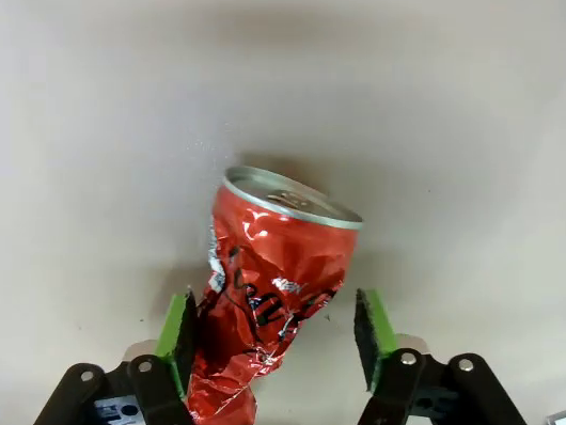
Quick one: depth of the red can at (x=273, y=287)? [mm] Tell me briefly.
Answer: Roughly 121 mm from the viewpoint.
Along the viewing direction, how far away is the spot at (x=514, y=164)? [mm] Tell me briefly.
Answer: It's 164 mm away.
What distance separates the red can at (x=273, y=287) from the spot at (x=96, y=121)? [mm] Tell me briefly.
Answer: Best guess: 102 mm.
how about the spot at (x=517, y=194), is it farther than 300 mm from the camera
Answer: No
What's the camera's distance to the spot at (x=467, y=346)? [mm] Tell me briefly.
Answer: 193 mm.
